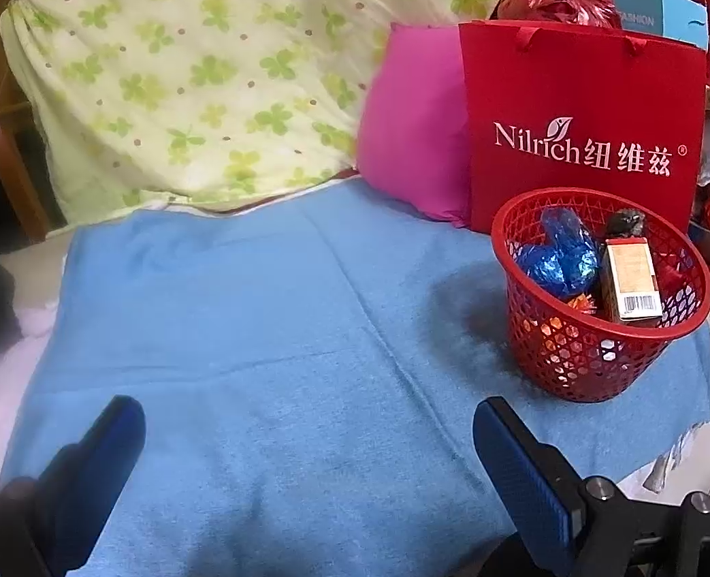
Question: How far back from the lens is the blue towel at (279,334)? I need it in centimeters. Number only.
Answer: 54

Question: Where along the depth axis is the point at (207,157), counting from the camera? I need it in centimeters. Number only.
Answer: 100

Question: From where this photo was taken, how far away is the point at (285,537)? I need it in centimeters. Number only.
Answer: 31

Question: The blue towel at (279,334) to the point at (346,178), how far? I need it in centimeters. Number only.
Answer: 61

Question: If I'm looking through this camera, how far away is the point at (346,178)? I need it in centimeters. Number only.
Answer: 104

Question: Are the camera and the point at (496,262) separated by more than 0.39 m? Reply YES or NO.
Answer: YES.

